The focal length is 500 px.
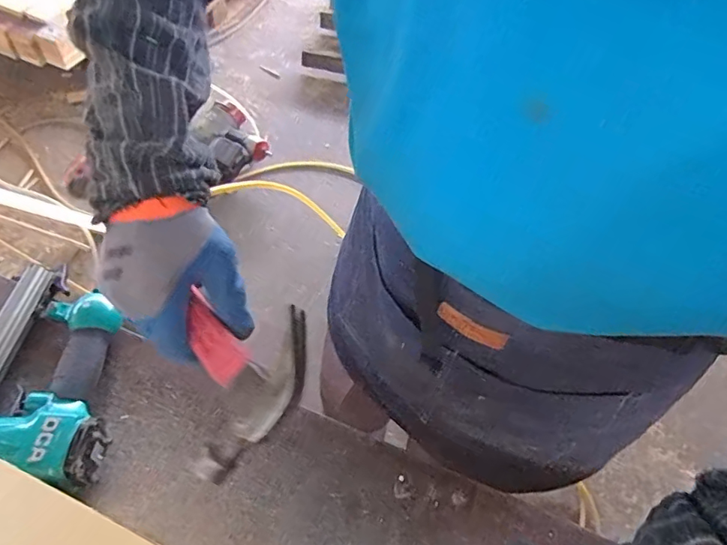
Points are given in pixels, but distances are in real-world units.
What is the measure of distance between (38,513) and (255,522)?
181 millimetres

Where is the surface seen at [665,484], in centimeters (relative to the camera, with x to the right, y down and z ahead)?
(75.5, 53.4, 126.1)

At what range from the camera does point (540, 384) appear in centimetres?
43.1

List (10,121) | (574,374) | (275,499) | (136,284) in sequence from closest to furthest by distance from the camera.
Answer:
(136,284), (574,374), (275,499), (10,121)

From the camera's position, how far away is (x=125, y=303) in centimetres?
35.3

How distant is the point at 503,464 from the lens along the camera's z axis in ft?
1.995

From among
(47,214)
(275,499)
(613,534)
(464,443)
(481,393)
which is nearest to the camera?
(275,499)

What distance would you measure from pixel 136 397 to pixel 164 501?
0.360 ft

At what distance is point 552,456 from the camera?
54.7cm

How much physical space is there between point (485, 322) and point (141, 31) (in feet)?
1.082

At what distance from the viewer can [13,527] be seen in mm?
310

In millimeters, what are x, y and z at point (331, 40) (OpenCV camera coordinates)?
(-137, -963, 2136)

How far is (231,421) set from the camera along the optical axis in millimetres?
338

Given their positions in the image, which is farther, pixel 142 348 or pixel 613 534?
pixel 613 534

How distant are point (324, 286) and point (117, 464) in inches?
41.63

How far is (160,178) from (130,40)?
0.098 m

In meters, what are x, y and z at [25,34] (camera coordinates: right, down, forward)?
(-1.161, -0.815, 1.723)

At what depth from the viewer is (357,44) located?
0.328 metres

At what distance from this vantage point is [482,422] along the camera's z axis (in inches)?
21.59

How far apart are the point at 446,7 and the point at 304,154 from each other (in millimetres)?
1656

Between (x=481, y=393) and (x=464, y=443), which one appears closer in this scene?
(x=481, y=393)

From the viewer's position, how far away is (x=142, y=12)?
1.154 feet

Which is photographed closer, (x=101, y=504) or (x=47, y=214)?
(x=101, y=504)
